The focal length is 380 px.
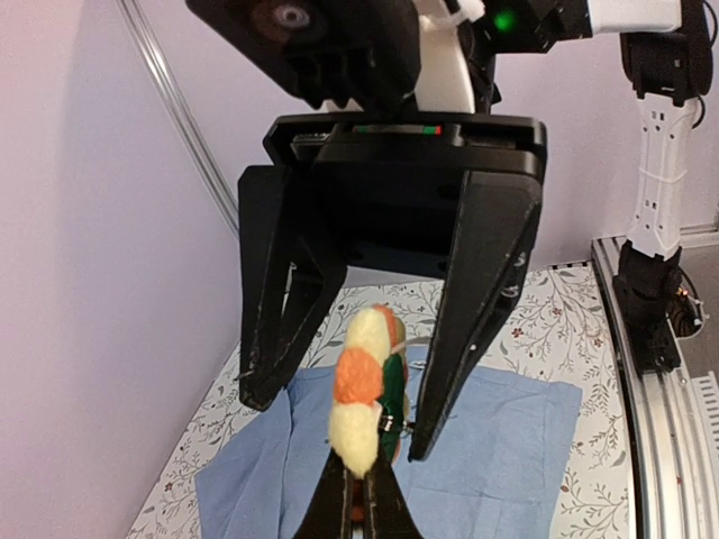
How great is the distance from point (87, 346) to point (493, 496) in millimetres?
614

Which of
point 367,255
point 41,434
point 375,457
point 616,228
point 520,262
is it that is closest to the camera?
point 375,457

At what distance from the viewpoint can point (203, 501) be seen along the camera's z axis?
1.561ft

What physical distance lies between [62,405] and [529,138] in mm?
649

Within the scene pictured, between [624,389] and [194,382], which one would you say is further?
[194,382]

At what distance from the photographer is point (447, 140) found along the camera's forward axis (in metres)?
0.110

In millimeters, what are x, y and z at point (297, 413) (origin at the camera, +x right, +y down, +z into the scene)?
(-92, 233, 563)

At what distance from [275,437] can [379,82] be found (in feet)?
1.835

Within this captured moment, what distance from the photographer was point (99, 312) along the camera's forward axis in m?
0.527

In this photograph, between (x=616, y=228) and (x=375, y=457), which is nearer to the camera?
(x=375, y=457)

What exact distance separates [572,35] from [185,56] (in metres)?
0.722

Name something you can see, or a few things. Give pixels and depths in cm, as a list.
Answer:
- brooch (362, 393): 8.5 cm

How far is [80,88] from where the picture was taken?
50.0 centimetres

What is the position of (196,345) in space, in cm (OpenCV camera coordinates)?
(-32.0, 16.2, 71.1)

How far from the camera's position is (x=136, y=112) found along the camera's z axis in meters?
0.618

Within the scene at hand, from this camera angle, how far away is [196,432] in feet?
2.002

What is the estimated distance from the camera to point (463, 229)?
98mm

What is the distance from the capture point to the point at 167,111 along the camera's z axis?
692 millimetres
